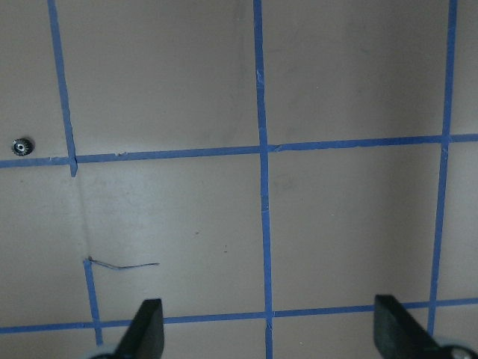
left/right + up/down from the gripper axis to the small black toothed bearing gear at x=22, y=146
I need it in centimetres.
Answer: It's 29.0 cm left and 7.2 cm up.
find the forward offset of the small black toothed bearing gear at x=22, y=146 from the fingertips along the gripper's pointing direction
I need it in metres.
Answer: Around 0.283 m to go.
